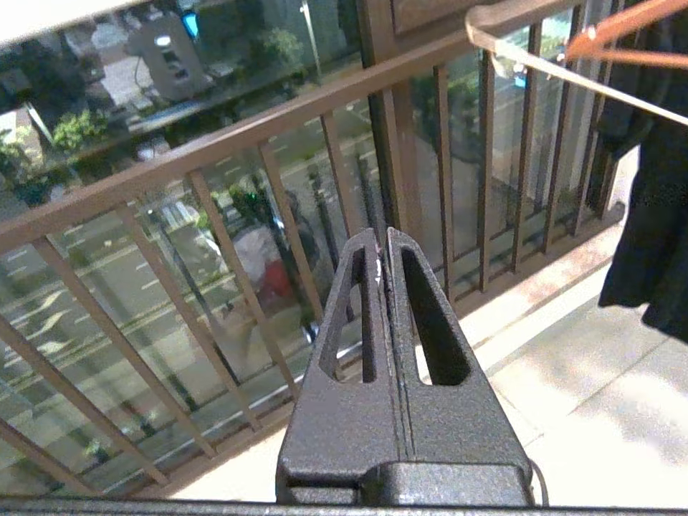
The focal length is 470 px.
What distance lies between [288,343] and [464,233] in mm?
566

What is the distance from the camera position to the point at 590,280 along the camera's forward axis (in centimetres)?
157.0

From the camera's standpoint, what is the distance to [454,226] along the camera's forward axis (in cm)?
127.4

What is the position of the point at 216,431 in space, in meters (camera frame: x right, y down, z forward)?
(-0.342, 0.463, 1.238)

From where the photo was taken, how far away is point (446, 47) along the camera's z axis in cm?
97.8

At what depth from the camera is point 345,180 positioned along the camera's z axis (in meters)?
1.024

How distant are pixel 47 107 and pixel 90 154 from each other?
0.300 ft

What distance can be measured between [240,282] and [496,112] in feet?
2.417

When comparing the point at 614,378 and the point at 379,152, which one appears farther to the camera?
the point at 614,378

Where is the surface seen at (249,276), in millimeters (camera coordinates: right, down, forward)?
(-209, 40, 1032)

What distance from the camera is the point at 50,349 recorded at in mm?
896

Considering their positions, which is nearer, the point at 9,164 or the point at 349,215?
the point at 9,164

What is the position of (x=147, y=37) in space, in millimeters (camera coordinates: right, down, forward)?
(-317, -357, 755)

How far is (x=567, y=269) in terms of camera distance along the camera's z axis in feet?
5.091

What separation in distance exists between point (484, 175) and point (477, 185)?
0.034 meters

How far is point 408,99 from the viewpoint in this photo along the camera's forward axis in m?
0.994

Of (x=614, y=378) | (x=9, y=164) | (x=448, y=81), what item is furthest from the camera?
(x=614, y=378)

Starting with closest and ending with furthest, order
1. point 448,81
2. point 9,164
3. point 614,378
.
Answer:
1. point 9,164
2. point 448,81
3. point 614,378

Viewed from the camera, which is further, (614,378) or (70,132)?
(614,378)

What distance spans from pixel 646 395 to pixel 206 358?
4.157 feet

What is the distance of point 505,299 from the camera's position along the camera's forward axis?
5.006 ft

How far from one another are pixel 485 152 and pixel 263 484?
103.6 centimetres

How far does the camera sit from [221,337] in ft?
3.552
